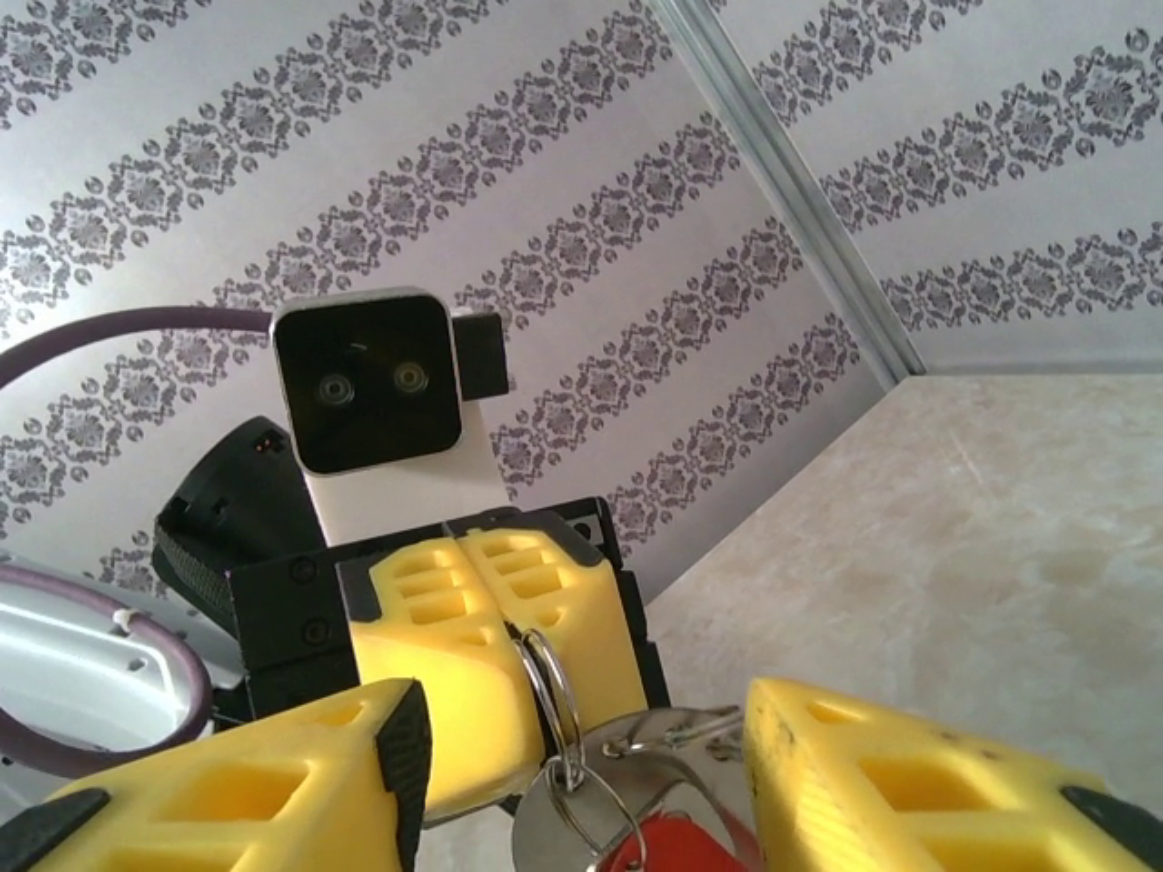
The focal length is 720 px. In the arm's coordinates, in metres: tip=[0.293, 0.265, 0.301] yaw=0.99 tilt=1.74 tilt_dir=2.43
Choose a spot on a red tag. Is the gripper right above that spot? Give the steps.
Red tag: at (680, 845)
Spot straight below the gripper: (665, 811)
Gap right in the image ≈ -0.001 m
Gap up in the image ≈ -0.001 m
Image right, in the arm's axes = (cos(yaw), sin(yaw)) = (cos(0.99), sin(0.99)) = (0.549, 0.836)
Image up, in the arm's axes = (-sin(yaw), cos(yaw)) = (-0.836, 0.549)
Move = gap right × image right + gap up × image up = -0.001 × (0.549, 0.836) + (-0.001) × (-0.836, 0.549) = (0.000, -0.001) m
Target = tip + move = (0.293, 0.265) + (0.000, -0.001) = (0.293, 0.264) m
Length of the move = √(0.000² + (-0.001)²) = 0.001 m
Lined up (within 0.02 m)? 0.001 < 0.02, so yes
